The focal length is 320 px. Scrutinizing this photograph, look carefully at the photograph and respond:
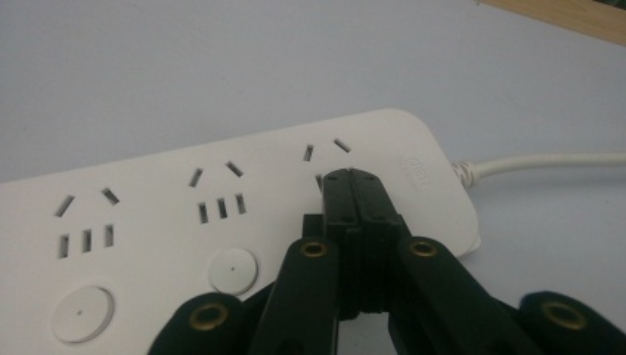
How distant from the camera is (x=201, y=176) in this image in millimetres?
124

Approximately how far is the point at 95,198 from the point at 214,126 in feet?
0.221

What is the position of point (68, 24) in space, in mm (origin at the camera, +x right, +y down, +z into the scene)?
(-149, -93, 194)

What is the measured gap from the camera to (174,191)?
12.0cm

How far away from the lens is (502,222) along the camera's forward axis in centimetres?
15.8

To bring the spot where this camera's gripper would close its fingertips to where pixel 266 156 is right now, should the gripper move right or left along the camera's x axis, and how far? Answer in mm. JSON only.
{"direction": "left", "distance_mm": 28}

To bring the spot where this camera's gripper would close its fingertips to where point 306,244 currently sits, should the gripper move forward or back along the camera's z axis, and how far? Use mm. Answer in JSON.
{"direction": "back", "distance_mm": 40}

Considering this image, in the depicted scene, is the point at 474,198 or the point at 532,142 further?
the point at 532,142

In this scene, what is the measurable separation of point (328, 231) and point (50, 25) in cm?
22.4

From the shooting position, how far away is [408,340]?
0.215ft

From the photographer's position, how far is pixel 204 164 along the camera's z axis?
127 millimetres

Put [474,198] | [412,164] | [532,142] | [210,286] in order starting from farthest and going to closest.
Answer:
[532,142]
[474,198]
[412,164]
[210,286]

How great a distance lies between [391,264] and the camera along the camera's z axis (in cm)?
7.3

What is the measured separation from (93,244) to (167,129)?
0.072m

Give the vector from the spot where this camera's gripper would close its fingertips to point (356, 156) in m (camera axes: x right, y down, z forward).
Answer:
(0.010, -0.015, 0.023)

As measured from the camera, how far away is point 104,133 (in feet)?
0.511

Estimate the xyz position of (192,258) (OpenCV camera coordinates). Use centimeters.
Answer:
(-4.0, 2.7, 10.7)

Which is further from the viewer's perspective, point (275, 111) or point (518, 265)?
point (275, 111)

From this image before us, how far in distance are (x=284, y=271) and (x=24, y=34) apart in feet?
0.745

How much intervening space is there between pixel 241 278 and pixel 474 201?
121mm

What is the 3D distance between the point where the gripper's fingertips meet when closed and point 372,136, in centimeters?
4.2

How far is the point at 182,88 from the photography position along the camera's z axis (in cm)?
17.6

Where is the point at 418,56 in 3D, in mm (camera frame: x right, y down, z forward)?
(70, -80, 212)

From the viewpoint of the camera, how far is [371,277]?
77 millimetres

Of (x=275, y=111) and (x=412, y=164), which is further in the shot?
(x=275, y=111)

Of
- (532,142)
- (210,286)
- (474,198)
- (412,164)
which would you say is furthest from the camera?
(532,142)
